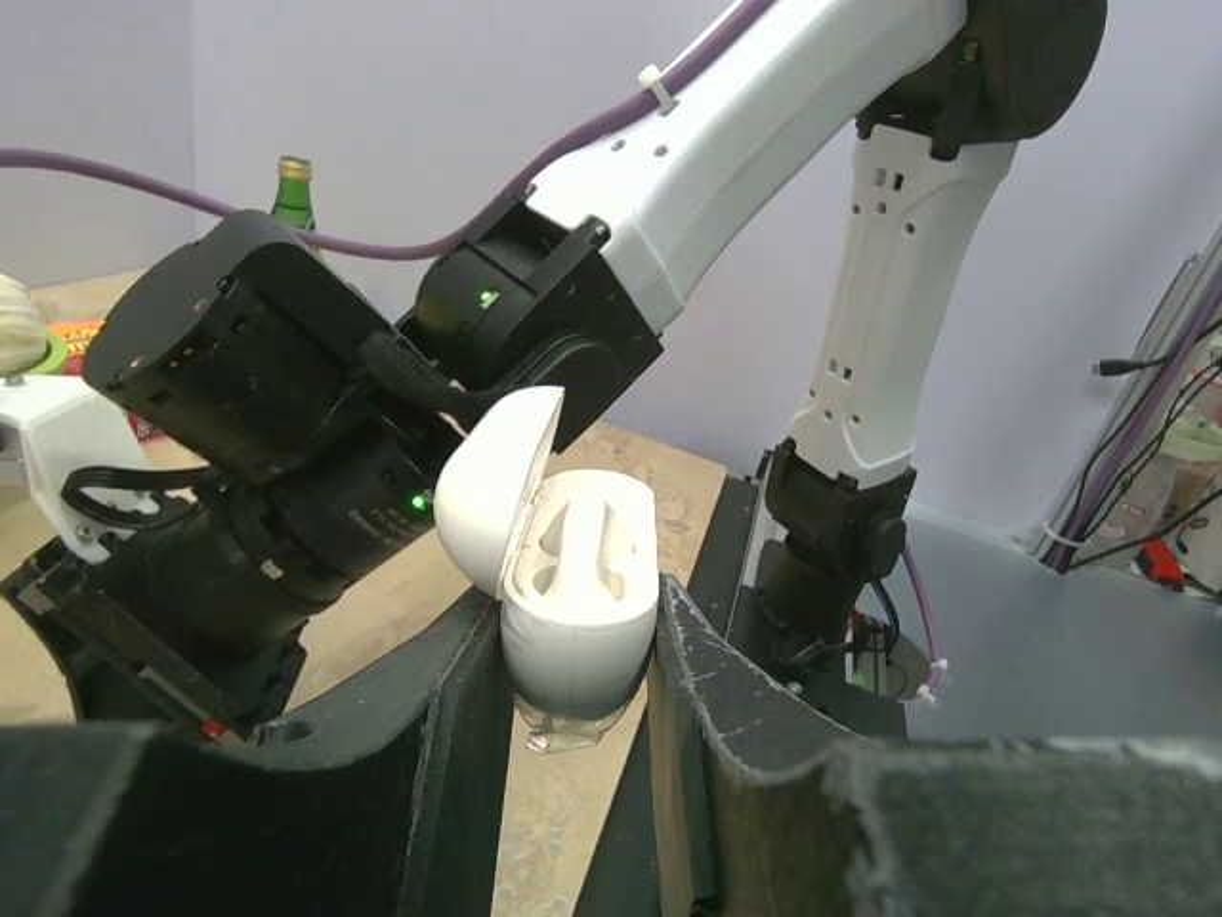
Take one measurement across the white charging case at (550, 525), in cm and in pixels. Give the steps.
True size: about 5.4 cm
Opposite edges: (492, 410), (635, 693)
Size in pixels = sqrt((635 - 492)^2 + (693 - 410)^2) = 317 px
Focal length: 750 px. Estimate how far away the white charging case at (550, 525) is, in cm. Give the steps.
Depth = focal length * true size / size in pixels = 750 * 5.4 / 317 = 12.8 cm
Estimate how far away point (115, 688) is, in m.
0.27
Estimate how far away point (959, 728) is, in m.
0.49
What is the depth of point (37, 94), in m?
0.67
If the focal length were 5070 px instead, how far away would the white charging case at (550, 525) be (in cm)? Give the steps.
Depth = focal length * true size / size in pixels = 5070 * 5.4 / 317 = 86.4 cm
